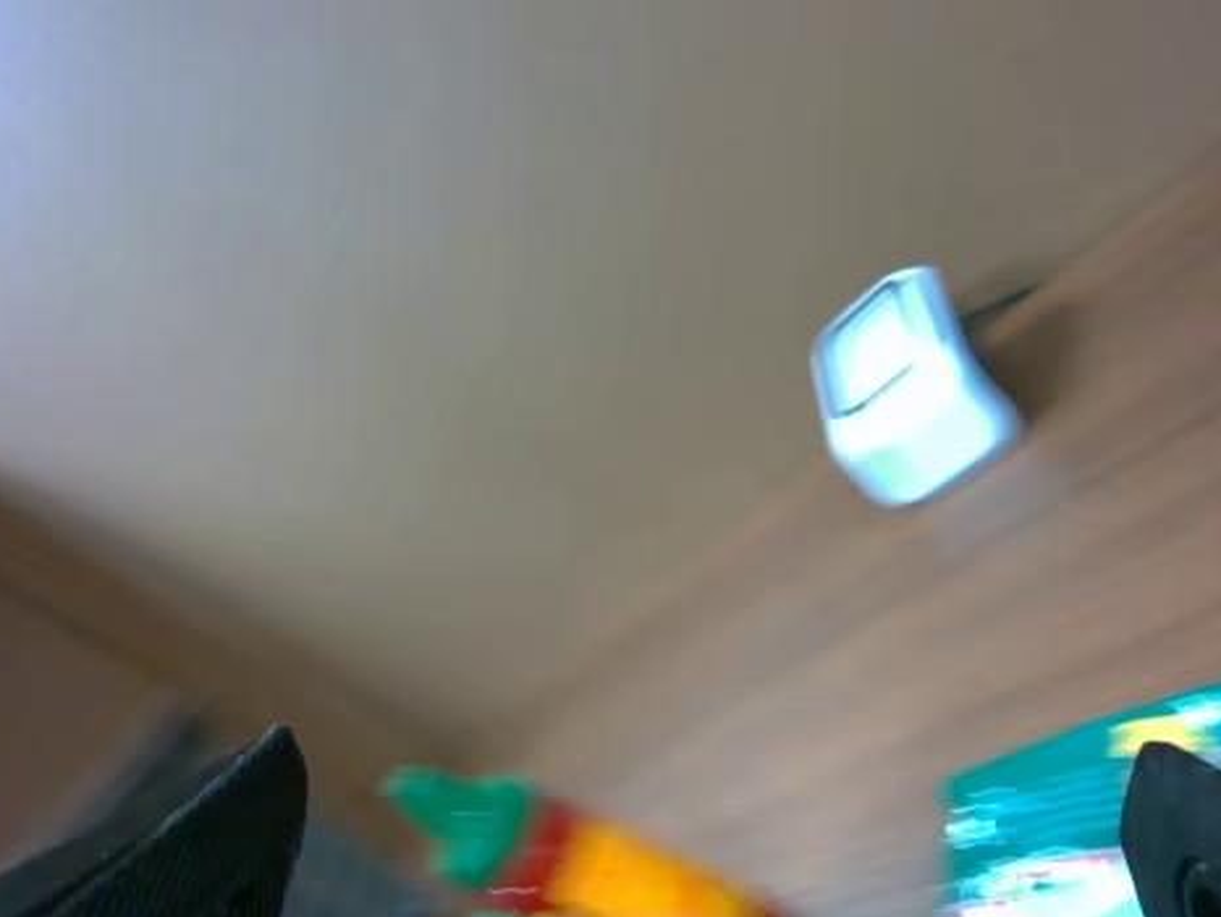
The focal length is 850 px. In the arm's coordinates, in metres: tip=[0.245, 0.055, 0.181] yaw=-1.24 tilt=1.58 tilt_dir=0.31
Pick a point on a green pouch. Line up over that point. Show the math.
Green pouch: pixel (1041, 879)
Where the gripper would land: below the image
Error right in the image ≈ -0.044 m
Error up in the image ≈ 0.117 m
Image right, in the arm's axes = (cos(yaw), sin(yaw)) = (cos(-1.24), sin(-1.24)) = (0.325, -0.946)
Image up, in the arm's axes = (-sin(yaw), cos(yaw)) = (0.946, 0.325)
Move = error right * image right + error up * image up = -0.044 * (0.325, -0.946) + 0.117 * (0.946, 0.325) = (0.096, 0.080) m
Target = tip + move = (0.245, 0.055) + (0.096, 0.080) = (0.341, 0.135) m
Distance to move = sqrt(0.096^2 + 0.080^2) = 0.125 m
Lined up to begin with (within 0.02 m)? 0.125 >= 0.02, so no
